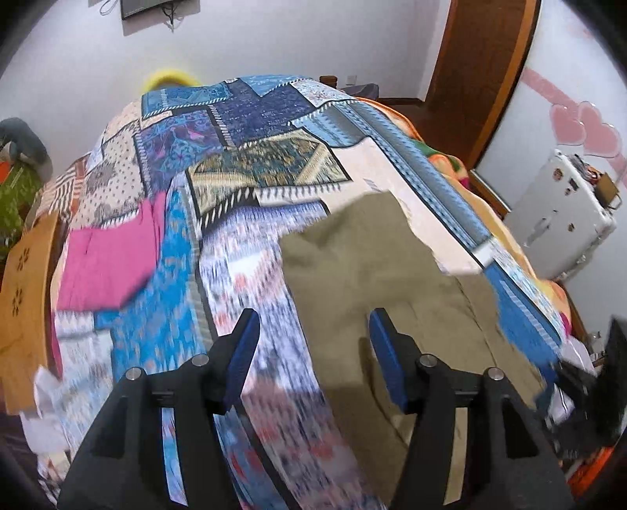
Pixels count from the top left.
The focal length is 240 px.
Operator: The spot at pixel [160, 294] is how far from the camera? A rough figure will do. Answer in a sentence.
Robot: The estimated depth of the spot at pixel [160, 294] from the camera is 22 centimeters.
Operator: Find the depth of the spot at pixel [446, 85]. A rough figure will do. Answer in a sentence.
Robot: The camera is separated from the spot at pixel [446, 85] by 149 centimeters.
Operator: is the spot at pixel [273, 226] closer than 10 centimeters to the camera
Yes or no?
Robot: no
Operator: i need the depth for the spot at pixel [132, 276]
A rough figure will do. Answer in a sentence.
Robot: From the lens, the spot at pixel [132, 276] is about 26 centimeters away.
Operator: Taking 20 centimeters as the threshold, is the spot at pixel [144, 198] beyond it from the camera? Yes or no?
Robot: yes
